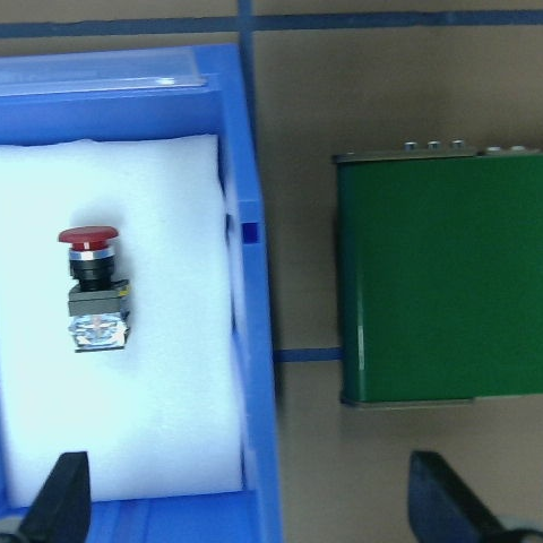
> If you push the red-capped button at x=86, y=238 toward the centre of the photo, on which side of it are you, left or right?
left
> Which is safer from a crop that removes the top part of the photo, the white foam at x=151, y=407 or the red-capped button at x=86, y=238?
the white foam
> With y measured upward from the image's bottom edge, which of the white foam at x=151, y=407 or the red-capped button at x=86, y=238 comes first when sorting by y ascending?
the white foam
